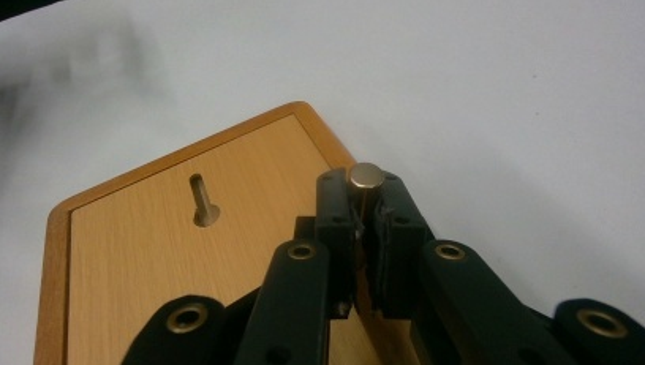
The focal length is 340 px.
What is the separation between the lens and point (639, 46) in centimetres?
17.6

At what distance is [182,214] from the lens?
0.423ft

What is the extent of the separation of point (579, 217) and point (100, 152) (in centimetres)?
23.0

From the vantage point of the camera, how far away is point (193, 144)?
0.151 metres

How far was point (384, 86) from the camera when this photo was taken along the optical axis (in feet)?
0.617

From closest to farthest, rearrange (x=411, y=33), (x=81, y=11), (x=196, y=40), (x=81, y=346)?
(x=81, y=346) < (x=411, y=33) < (x=196, y=40) < (x=81, y=11)

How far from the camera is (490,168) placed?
0.475 feet

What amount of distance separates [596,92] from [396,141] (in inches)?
3.85

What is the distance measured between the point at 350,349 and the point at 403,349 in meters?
0.012

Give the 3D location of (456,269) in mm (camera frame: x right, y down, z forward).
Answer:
(26, 17, 66)

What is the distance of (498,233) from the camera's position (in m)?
0.127

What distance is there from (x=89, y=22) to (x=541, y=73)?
354 mm

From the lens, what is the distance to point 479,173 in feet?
0.473

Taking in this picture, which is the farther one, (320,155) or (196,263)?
(320,155)

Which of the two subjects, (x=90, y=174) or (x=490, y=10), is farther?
(x=490, y=10)

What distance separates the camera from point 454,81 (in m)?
0.182

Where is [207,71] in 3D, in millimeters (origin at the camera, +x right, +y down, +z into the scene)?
(-75, -72, 224)

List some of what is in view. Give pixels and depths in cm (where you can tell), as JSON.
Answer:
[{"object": "small brass-coloured pin", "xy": [365, 177]}, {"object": "wooden board", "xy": [146, 237], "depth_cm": 12.5}]
